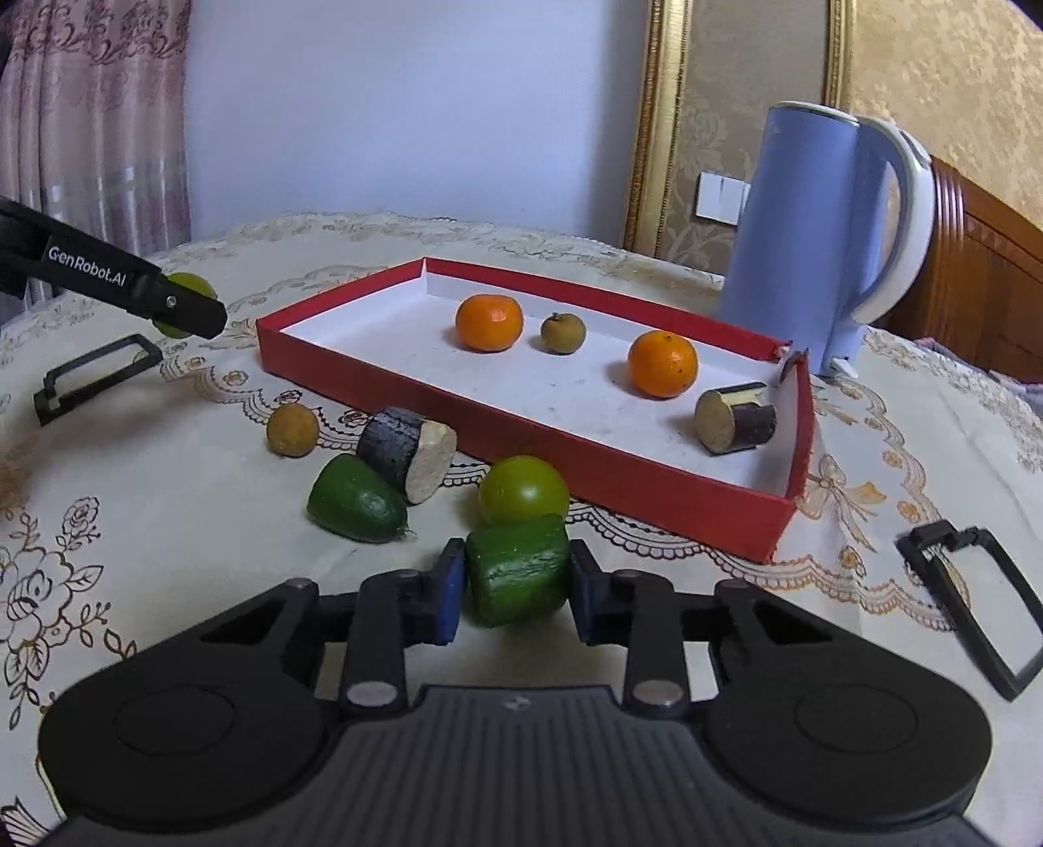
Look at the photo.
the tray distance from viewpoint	33.6 centimeters
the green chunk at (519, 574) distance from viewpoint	12.9 centimeters
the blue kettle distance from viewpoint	33.7 centimeters
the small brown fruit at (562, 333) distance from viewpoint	32.0 centimeters
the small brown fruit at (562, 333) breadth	3.0 centimeters
